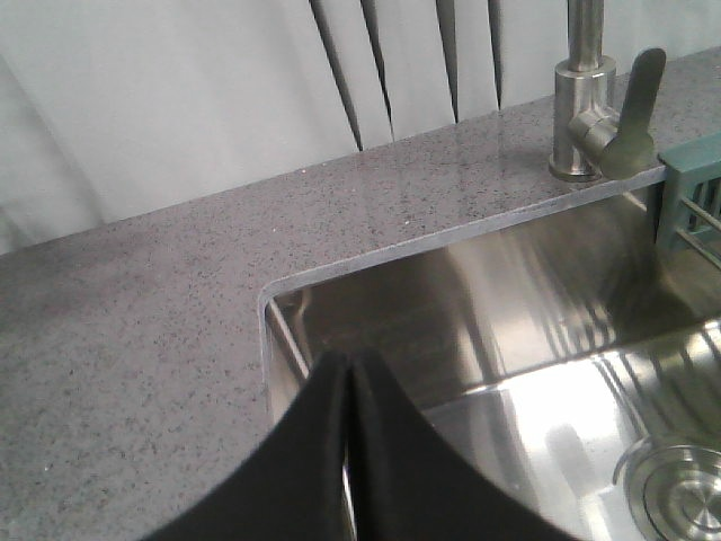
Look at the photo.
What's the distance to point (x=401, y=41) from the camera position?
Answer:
Point (x=401, y=41) sits about 55 cm away.
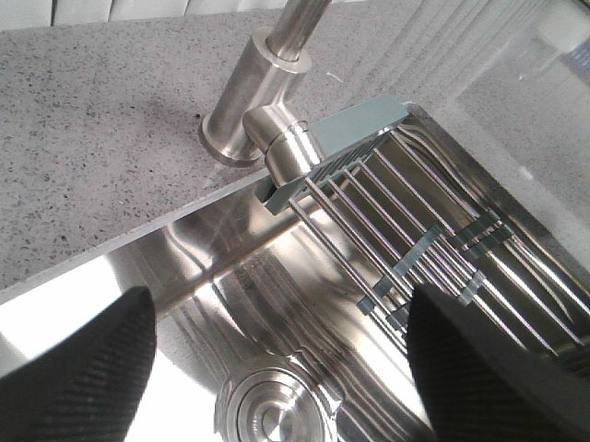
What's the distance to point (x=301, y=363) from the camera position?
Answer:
Point (x=301, y=363) sits about 50 cm away.
